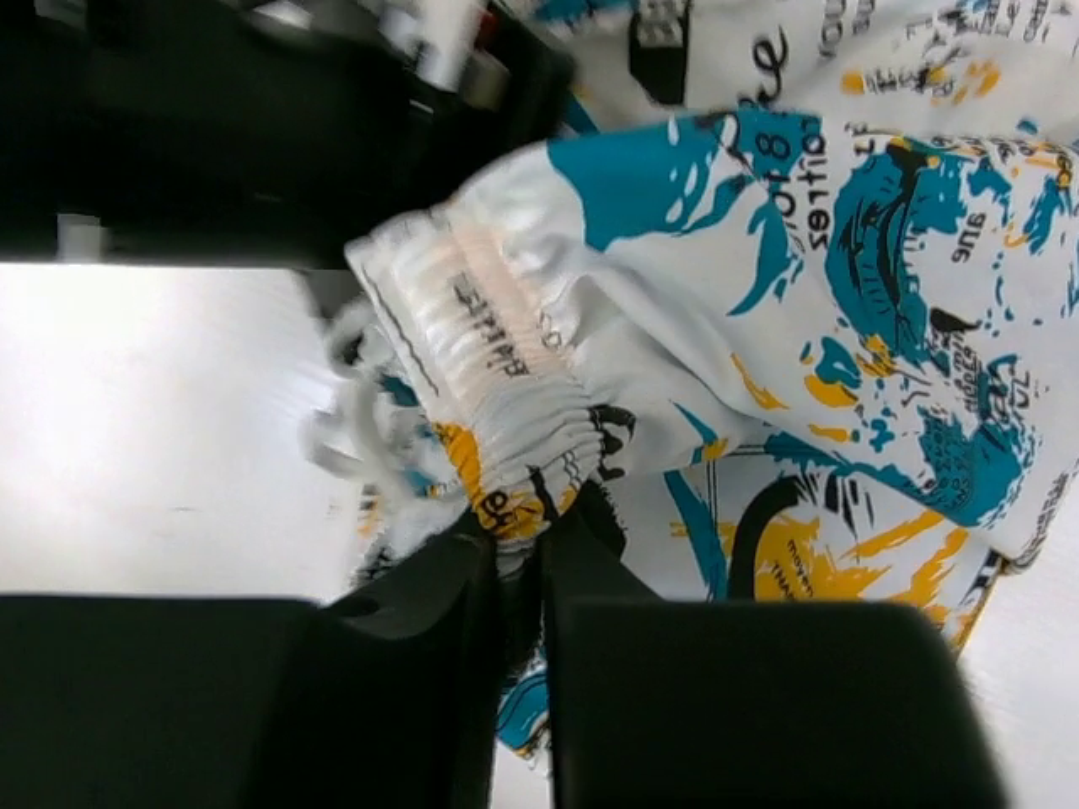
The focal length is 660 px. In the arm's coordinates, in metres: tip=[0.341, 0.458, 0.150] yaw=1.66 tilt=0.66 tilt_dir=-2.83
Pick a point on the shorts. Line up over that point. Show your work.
Shorts: at (843, 253)
Going straight down, the gripper lands at: (528, 484)
Error right in the picture ~ 0.069 m
Error up in the picture ~ 0.051 m
Picture right, in the arm's axes = (cos(yaw), sin(yaw)) = (cos(1.66), sin(1.66)) = (-0.089, 0.996)
Picture up, in the arm's axes = (-sin(yaw), cos(yaw)) = (-0.996, -0.089)
Move = error right * picture right + error up * picture up = 0.069 * (-0.089, 0.996) + 0.051 * (-0.996, -0.089) = (-0.057, 0.064) m
Goal = tip + move = (0.341, 0.458) + (-0.057, 0.064) = (0.284, 0.522) m
Distance to move = sqrt((-0.057)**2 + 0.064**2) = 0.086 m
Lined up already (within 0.02 m)? 0.086 >= 0.02, so no
